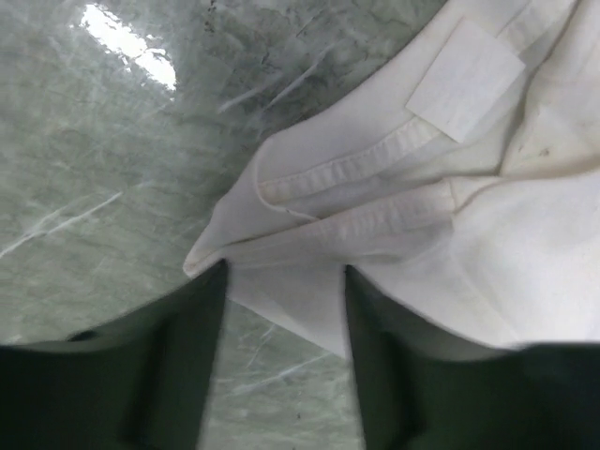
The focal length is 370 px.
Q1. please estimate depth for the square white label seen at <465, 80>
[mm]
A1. 116 millimetres.

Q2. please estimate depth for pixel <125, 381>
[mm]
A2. 66 millimetres.

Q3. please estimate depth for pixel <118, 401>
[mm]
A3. 64 millimetres.

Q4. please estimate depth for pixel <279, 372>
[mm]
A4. 202 millimetres.

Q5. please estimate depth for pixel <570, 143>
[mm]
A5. 130 millimetres.

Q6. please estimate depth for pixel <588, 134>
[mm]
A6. 127 millimetres.

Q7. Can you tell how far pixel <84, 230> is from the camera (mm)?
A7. Somewhere near 142 millimetres.

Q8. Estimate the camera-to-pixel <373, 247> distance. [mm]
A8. I'd estimate 145 millimetres.

